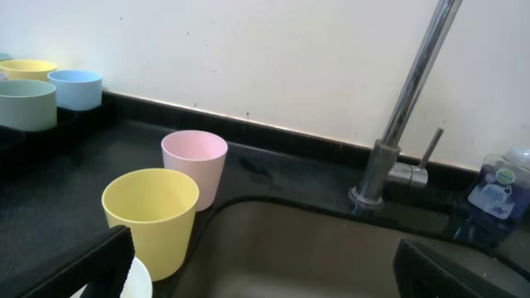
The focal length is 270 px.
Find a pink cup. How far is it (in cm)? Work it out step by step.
Pixel: (195, 164)
Edges: (163, 161), (220, 176)
Size in pixels = sqrt((220 - 163)^2 + (176 - 161)^2) = 59 px
True size ≈ 6.6 cm
Depth = focal length * true size / size in pixels = 270 * 6.6 / 59 = 30.2 cm
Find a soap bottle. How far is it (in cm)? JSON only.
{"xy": [498, 192], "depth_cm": 42.8}
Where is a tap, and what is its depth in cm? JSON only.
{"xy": [407, 116], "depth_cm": 35.3}
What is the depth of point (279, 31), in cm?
45.2
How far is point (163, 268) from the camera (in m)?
0.236
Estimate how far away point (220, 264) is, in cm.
29.2
